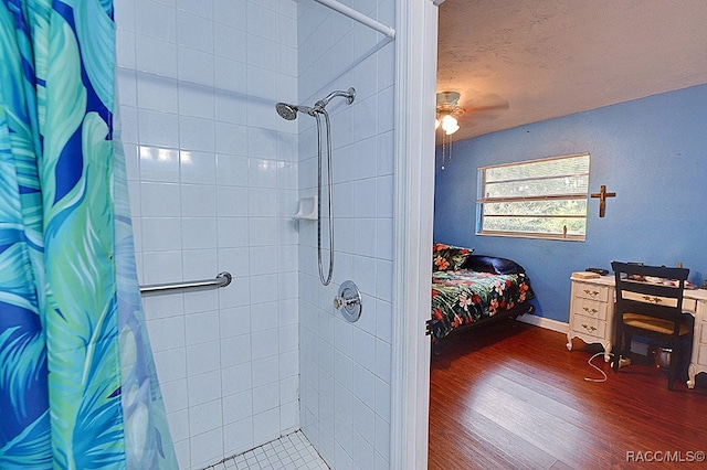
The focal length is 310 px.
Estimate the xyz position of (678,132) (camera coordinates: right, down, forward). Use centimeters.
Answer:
(301, -94, 282)

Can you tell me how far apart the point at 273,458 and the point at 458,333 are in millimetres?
2310

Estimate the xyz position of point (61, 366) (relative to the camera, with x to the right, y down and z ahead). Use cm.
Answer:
(-44, 20, 45)

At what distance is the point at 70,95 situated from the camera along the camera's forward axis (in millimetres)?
469

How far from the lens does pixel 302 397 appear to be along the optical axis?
6.04ft

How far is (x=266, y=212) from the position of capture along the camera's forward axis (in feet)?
5.65

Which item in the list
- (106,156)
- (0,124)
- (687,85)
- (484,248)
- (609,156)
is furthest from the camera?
(484,248)

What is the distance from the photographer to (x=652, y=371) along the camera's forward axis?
8.86 ft

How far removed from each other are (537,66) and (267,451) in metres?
3.29

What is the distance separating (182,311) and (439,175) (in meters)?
4.51

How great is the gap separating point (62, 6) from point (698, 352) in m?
3.94

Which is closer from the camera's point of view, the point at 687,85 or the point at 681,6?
the point at 681,6

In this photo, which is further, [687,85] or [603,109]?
[603,109]

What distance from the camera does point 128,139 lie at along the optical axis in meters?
1.36

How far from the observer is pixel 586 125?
134 inches

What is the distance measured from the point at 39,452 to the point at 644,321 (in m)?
3.59

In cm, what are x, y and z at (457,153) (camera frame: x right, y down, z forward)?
(163, -127, 476)

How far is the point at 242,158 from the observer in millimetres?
1628

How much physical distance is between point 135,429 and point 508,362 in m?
3.09

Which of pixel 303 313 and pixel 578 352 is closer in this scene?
pixel 303 313

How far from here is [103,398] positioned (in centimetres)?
49

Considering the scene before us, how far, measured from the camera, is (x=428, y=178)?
108 centimetres

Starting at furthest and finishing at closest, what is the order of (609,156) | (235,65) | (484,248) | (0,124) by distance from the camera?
(484,248)
(609,156)
(235,65)
(0,124)
